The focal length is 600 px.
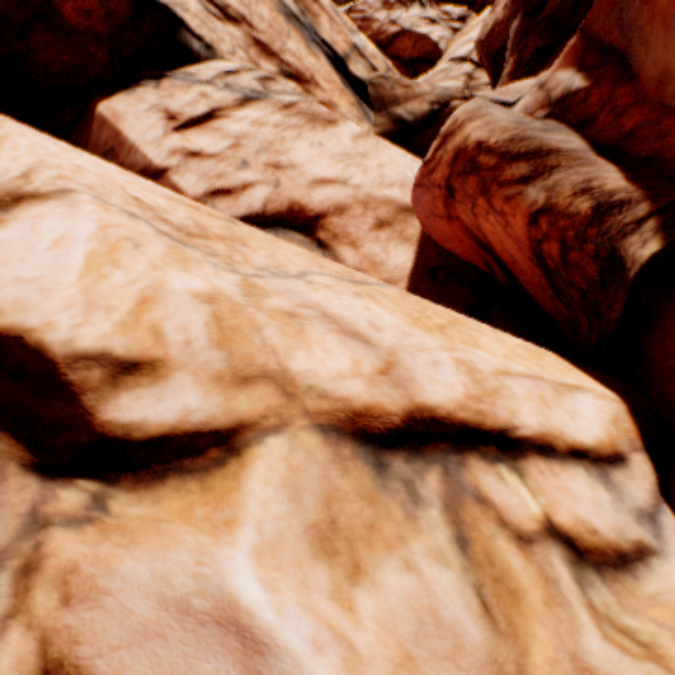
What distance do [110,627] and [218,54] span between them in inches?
574

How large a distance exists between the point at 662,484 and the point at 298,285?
349cm

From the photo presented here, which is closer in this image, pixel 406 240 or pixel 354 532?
pixel 354 532

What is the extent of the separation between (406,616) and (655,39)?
19.4 ft

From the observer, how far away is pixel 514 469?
4.10 meters

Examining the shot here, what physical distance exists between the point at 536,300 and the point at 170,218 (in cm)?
484

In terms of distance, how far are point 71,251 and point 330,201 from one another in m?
6.02

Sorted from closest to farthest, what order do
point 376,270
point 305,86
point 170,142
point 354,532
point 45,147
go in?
point 354,532, point 45,147, point 376,270, point 170,142, point 305,86

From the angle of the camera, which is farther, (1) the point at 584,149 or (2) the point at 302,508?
(1) the point at 584,149

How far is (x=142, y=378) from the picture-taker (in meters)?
4.02

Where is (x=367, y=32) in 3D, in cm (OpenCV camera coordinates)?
(166, -1727, 3328)

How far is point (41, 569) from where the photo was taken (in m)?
2.72

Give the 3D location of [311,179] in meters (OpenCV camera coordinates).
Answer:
(-0.48, -2.89, 10.76)

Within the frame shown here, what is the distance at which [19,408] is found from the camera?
3803mm

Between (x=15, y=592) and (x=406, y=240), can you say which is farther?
(x=406, y=240)

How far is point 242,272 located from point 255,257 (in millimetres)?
758

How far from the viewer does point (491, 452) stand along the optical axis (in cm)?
417

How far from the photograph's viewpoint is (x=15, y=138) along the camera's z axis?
254 inches

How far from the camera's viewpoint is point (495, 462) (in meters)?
4.11

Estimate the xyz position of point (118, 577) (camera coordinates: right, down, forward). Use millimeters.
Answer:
(-1003, 1090, 2731)

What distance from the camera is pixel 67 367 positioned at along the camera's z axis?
159 inches

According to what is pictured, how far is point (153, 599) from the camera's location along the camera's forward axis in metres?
2.68

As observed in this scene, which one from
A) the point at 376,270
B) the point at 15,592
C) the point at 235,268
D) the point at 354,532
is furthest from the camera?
the point at 376,270
